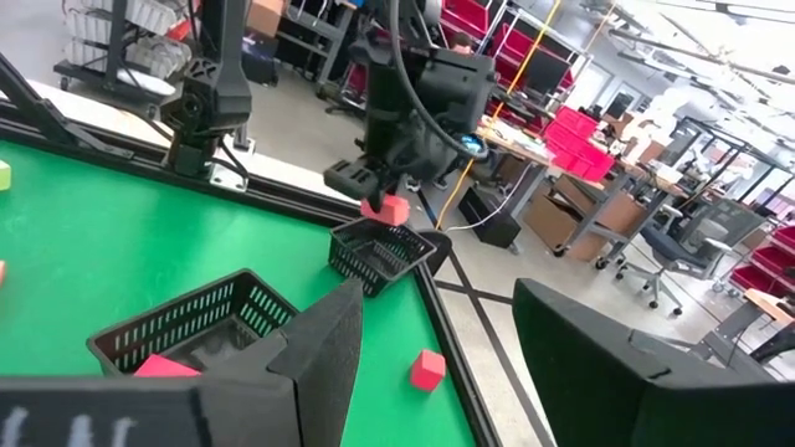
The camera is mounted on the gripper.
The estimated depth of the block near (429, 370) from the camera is 0.45 m.
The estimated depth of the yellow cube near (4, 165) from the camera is 0.41 m.
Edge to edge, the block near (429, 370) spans 0.03 m.
